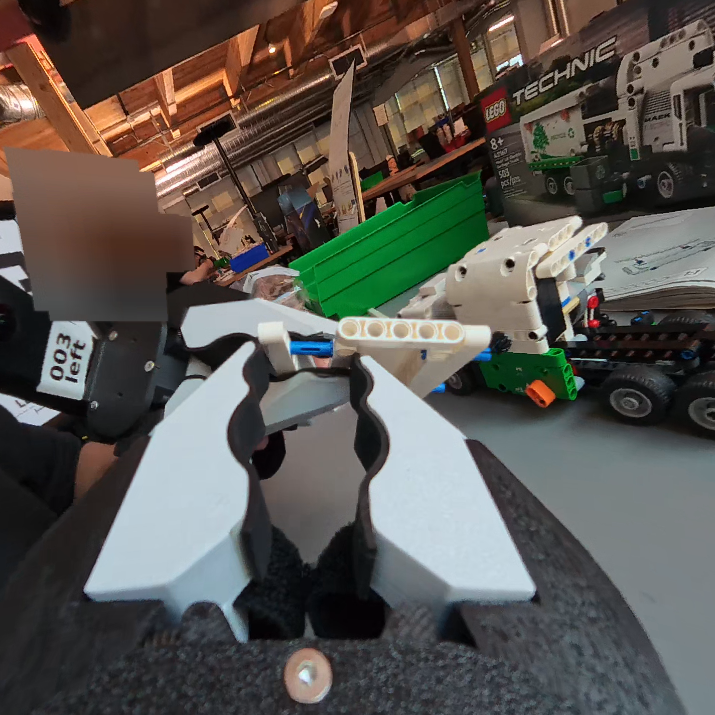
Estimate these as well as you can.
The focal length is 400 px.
<question>So how far away from us is the blue pin near (310, 347) in this picture? A rough figure will do. Tell me briefly.</question>
<answer>6 inches, roughly.</answer>
<question>So how far away from us is the open booklet near (693, 259) in this picture? A rough figure will do. Tell me briefly.</question>
<answer>13 inches, roughly.</answer>
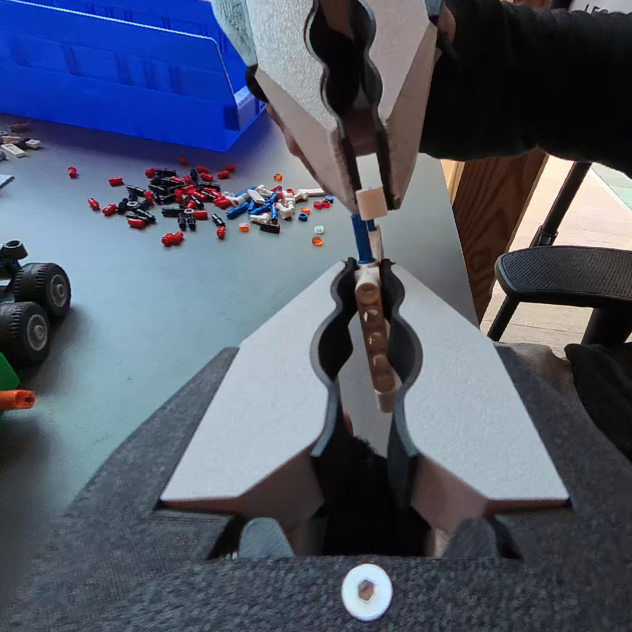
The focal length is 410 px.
<question>So how far away from us is the blue bin near (64, 53) in this picture? A rough figure will do. Tell me briefly.</question>
<answer>15 inches, roughly.</answer>
<question>So how far away from us is the blue pin near (363, 242) in this picture? A rough figure will do. Tell me briefly.</question>
<answer>5 inches, roughly.</answer>
